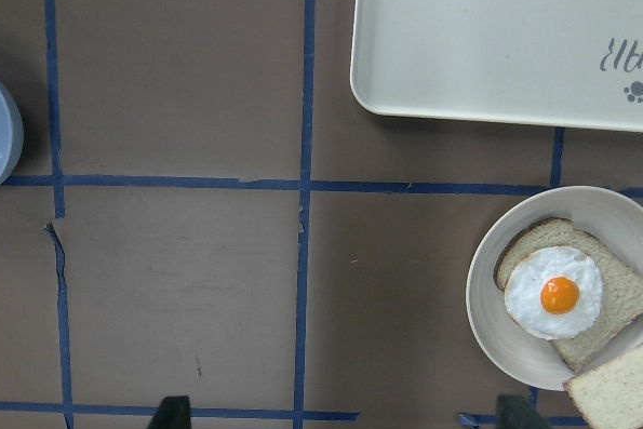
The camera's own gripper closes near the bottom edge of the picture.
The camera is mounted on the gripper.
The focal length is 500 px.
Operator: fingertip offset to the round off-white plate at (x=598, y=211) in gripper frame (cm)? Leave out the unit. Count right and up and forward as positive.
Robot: [26.7, 3.8, 32.2]
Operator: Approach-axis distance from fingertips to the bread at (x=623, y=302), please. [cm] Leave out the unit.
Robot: 31.6
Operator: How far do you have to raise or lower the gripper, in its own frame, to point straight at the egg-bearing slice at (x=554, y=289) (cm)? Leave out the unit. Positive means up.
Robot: -3.3
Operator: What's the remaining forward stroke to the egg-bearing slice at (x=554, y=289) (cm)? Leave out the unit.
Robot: 30.5
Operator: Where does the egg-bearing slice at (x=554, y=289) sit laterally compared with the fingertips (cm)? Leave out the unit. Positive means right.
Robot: 22.2
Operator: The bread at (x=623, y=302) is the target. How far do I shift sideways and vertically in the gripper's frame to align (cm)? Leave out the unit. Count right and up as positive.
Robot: [29.3, -4.8]
